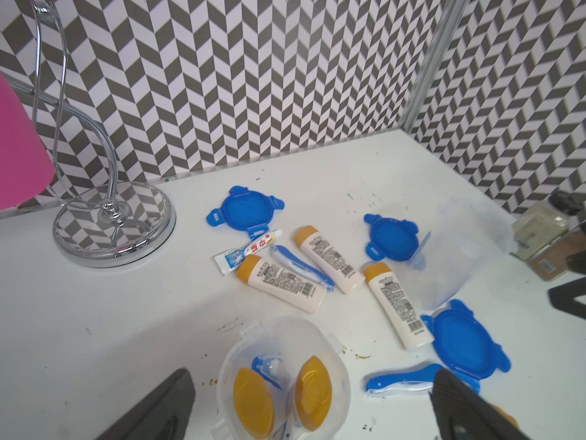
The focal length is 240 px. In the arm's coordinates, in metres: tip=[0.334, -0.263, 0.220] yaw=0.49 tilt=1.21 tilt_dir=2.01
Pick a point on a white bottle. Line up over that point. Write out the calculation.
White bottle: pixel (312, 243)
Where the gripper would land: (283, 418)
Error right in the picture ≈ 0.041 m
Error up in the picture ≈ 0.216 m
Picture right, in the arm's axes = (cos(yaw), sin(yaw)) = (cos(0.49), sin(0.49)) = (0.882, 0.471)
Picture up, in the arm's axes = (-sin(yaw), cos(yaw)) = (-0.471, 0.882)
Move = error right * picture right + error up * picture up = 0.041 * (0.882, 0.471) + 0.216 * (-0.471, 0.882) = (-0.066, 0.210) m
Target = tip + move = (0.334, -0.263) + (-0.066, 0.210) = (0.268, -0.053) m
Length of the move = sqrt((-0.066)^2 + 0.210^2) = 0.220 m
Lined up already (within 0.02 m)? 0.220 >= 0.02, so no
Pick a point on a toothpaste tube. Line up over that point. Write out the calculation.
Toothpaste tube: pixel (229, 259)
Where the gripper would land: (283, 418)
Error right in the picture ≈ -0.078 m
Error up in the picture ≈ 0.185 m
Picture right, in the arm's axes = (cos(yaw), sin(yaw)) = (cos(0.49), sin(0.49)) = (0.882, 0.471)
Picture up, in the arm's axes = (-sin(yaw), cos(yaw)) = (-0.471, 0.882)
Move = error right * picture right + error up * picture up = -0.078 * (0.882, 0.471) + 0.185 * (-0.471, 0.882) = (-0.156, 0.126) m
Target = tip + move = (0.334, -0.263) + (-0.156, 0.126) = (0.178, -0.137) m
Length of the move = sqrt((-0.156)^2 + 0.126^2) = 0.201 m
Lined up already (within 0.02 m)? 0.201 >= 0.02, so no
